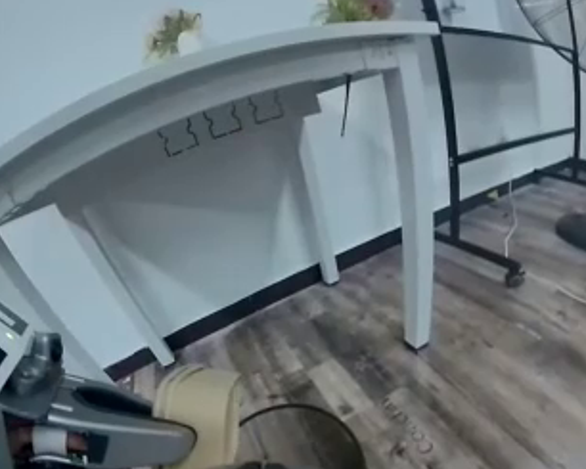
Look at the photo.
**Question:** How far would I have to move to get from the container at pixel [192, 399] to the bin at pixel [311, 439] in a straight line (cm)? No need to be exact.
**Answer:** 44 centimetres

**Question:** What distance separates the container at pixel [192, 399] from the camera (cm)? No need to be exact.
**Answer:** 18 centimetres

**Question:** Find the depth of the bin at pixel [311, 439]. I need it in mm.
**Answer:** 490 millimetres

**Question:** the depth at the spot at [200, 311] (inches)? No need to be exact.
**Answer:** 41 inches

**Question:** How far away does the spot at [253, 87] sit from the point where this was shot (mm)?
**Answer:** 417 millimetres

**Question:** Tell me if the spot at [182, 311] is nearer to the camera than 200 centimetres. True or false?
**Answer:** true

